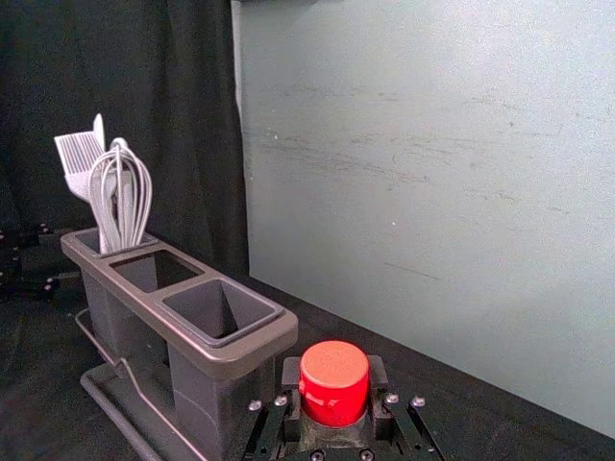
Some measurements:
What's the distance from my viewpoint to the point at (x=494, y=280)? ~26.2 inches
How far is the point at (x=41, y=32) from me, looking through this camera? ~27.2 inches
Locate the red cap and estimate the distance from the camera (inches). (x=333, y=382), 5.0 inches
